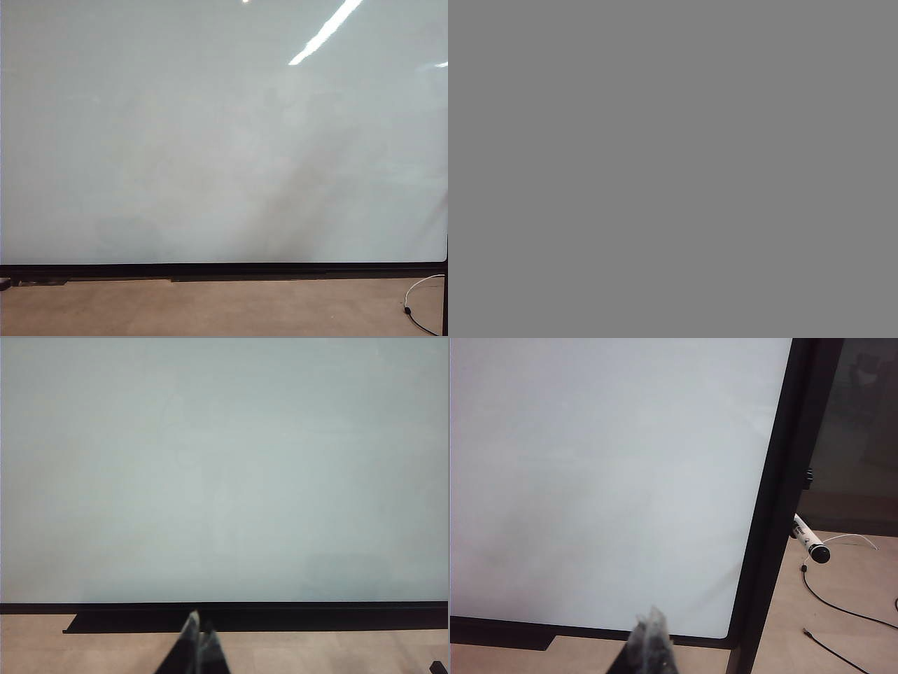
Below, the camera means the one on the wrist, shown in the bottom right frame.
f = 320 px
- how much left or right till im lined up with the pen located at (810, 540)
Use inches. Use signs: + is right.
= +4.9
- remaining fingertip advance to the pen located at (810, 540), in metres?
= 0.167
